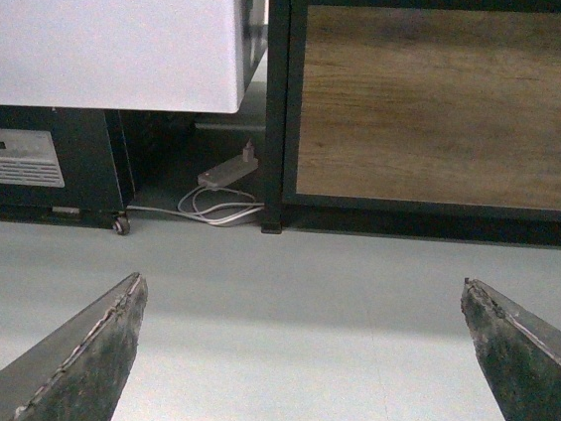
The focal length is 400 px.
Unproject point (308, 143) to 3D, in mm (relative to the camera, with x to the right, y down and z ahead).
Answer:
(62, -152, 894)

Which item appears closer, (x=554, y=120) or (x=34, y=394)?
(x=34, y=394)

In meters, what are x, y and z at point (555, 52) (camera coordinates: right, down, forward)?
(0.532, -0.306, 0.770)

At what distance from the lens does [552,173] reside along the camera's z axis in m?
0.907

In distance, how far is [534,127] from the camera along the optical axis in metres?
0.852

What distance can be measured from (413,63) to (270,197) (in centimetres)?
43.1

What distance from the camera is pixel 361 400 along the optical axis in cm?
68.0

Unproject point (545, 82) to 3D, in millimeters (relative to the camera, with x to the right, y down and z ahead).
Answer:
(534, -257, 802)

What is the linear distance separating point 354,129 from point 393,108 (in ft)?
0.298

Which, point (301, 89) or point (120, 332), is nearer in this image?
point (120, 332)

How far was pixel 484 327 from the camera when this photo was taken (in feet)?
0.302

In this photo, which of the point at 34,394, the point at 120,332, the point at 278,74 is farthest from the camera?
the point at 278,74

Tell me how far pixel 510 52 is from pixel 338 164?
402 mm

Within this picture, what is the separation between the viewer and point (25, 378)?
0.063 meters

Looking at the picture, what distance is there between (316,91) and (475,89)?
0.324m

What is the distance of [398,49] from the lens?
0.781 m

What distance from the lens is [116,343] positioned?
0.083 metres

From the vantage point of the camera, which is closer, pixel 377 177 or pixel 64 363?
pixel 64 363

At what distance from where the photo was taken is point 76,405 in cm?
7.0

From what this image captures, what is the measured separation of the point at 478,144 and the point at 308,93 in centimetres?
39.2

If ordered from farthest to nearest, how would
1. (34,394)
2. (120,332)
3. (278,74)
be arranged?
1. (278,74)
2. (120,332)
3. (34,394)

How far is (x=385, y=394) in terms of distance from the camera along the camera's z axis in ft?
2.265
